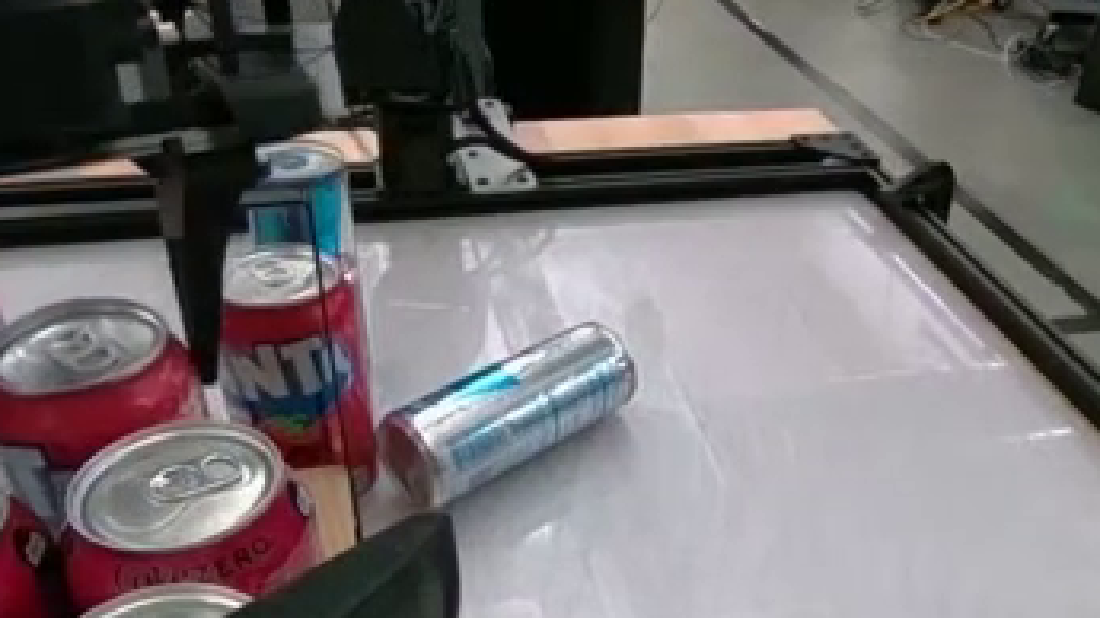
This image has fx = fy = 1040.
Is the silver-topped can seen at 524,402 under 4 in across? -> Yes
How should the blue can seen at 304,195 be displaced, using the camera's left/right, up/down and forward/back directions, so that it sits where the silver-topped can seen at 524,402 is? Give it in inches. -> Right by 4.3 in, then down by 4.1 in, then forward by 0.2 in
